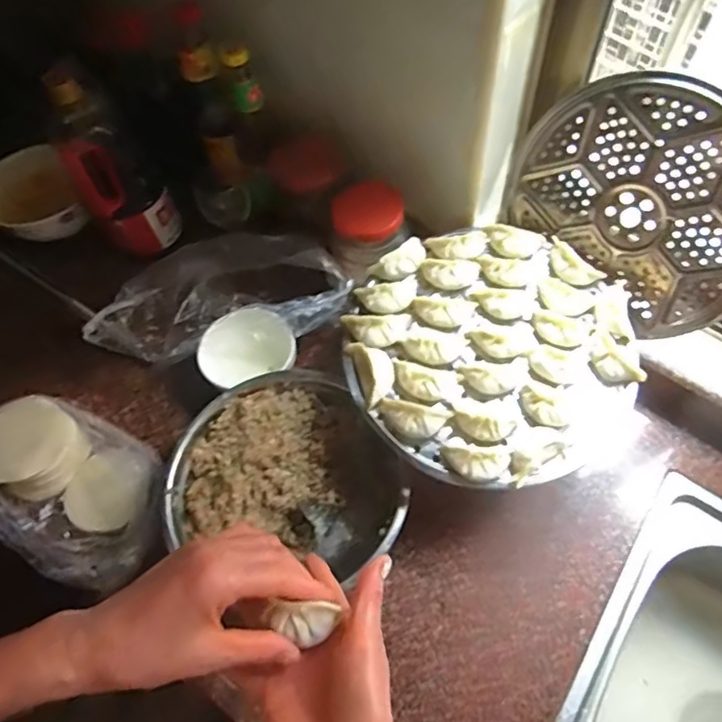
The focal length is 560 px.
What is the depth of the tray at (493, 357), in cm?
59.7
